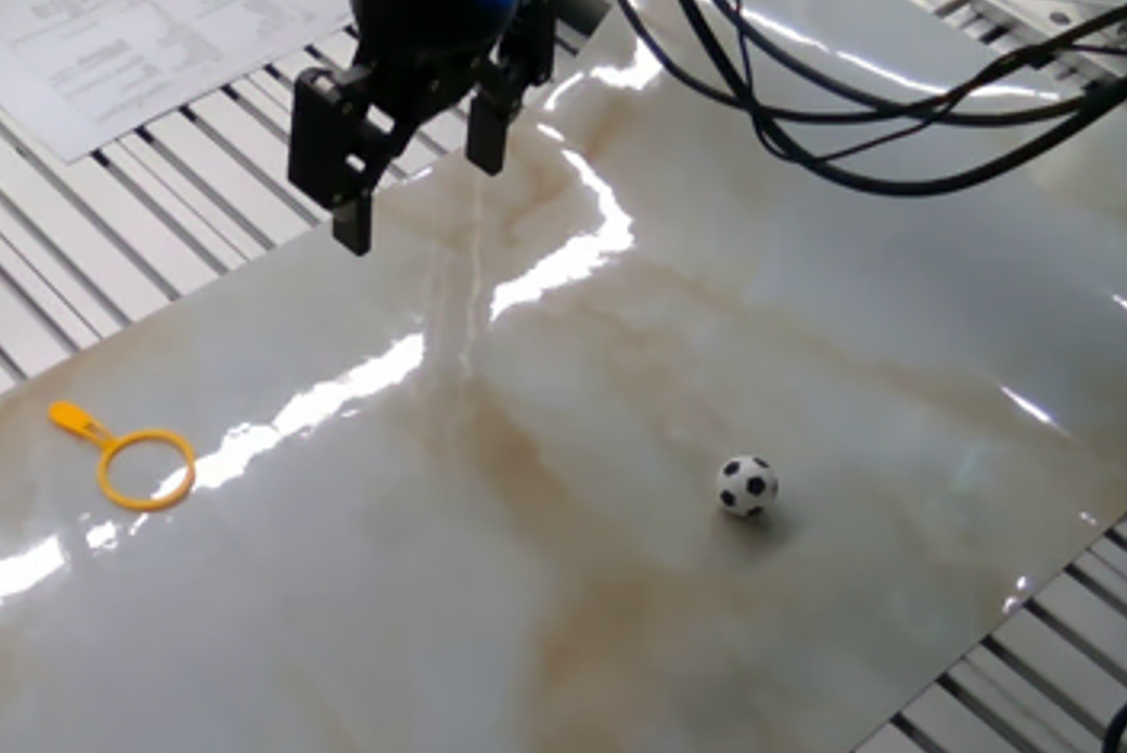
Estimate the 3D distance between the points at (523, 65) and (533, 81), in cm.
0.9
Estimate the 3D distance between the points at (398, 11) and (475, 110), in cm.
12.8
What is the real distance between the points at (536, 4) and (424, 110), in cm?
7.7
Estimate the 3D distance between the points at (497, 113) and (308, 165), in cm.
11.4
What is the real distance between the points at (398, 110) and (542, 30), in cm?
9.2
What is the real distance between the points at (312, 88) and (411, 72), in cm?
4.8
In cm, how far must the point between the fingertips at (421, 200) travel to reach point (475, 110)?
5.2
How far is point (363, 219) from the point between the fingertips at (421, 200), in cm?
5.3
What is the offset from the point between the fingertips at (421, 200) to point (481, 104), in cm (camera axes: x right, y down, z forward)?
3.0, -4.6, -0.7
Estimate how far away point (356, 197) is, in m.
0.697
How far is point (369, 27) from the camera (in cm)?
63.9
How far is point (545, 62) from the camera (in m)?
0.723
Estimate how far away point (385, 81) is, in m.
0.652
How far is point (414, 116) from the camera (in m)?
0.672
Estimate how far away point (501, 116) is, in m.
0.732
